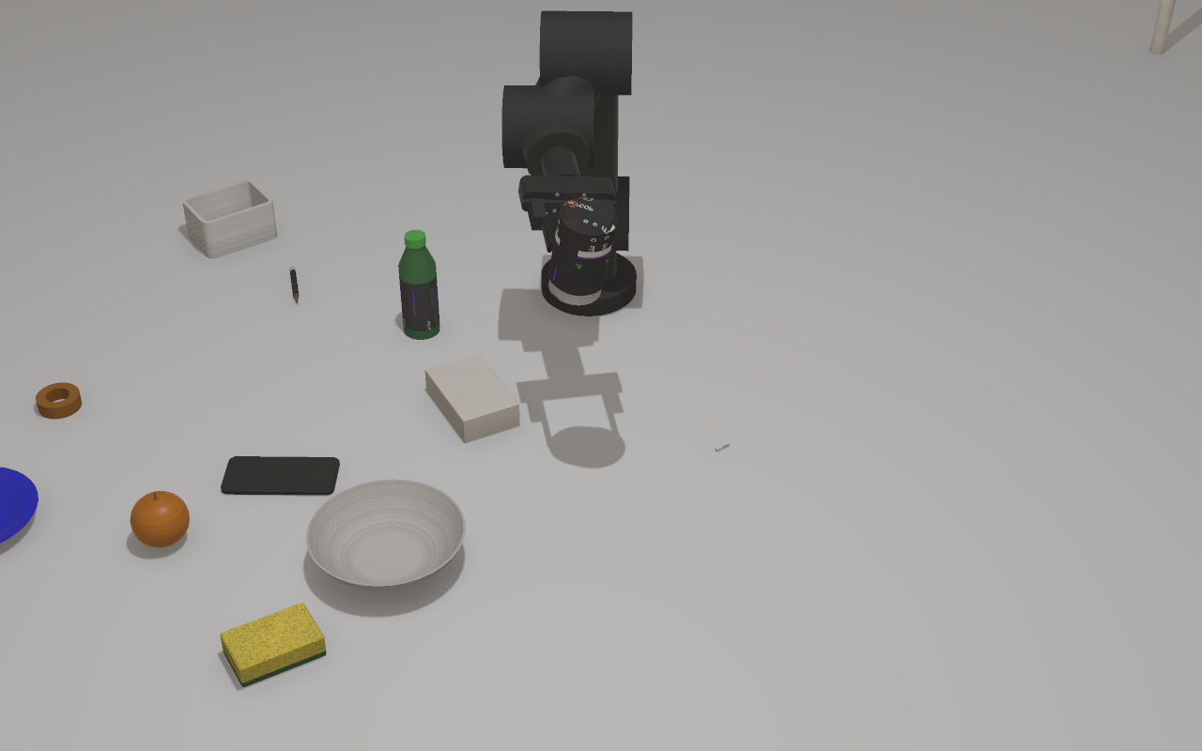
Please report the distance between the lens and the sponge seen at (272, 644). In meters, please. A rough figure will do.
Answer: Approx. 1.9 m.
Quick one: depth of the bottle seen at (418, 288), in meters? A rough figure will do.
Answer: Approx. 2.3 m.
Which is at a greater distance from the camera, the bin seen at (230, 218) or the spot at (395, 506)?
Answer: The bin seen at (230, 218).
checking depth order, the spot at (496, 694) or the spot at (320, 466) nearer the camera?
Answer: The spot at (496, 694).
